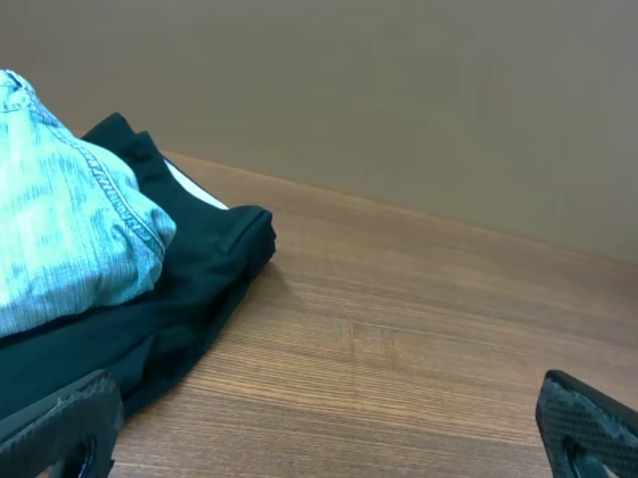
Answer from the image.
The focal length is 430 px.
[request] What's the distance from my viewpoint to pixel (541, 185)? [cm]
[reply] Looks like 60.8 centimetres.
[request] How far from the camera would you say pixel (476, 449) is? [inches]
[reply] I'd say 11.8 inches.
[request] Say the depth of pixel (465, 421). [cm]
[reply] It's about 31.9 centimetres away.
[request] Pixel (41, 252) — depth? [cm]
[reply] Close to 25.0 centimetres.
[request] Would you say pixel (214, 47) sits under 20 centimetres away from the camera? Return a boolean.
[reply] false
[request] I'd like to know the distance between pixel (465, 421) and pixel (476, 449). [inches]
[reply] Estimated: 0.9 inches.
